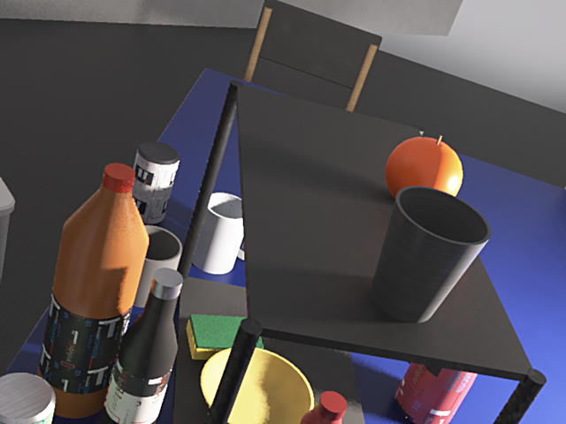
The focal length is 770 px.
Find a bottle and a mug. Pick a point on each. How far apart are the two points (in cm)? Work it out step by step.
Bottle: pixel (93, 295), depth ≈ 78.4 cm
Mug: pixel (219, 234), depth ≈ 114.3 cm
Difference across the image ≈ 11.2 cm
Depth difference = 114.3 - 78.4 = 35.9 cm
Straight-line distance = sqrt(difference across the image^2 + depth difference^2) = sqrt(11.2^2 + 35.9^2) = 37.6 cm
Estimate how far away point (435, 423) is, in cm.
102.7
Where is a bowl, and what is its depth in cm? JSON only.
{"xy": [263, 389], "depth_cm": 98.9}
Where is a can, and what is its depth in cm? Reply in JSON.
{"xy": [154, 179], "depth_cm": 118.5}
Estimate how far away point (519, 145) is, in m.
4.561
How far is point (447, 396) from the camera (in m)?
0.999
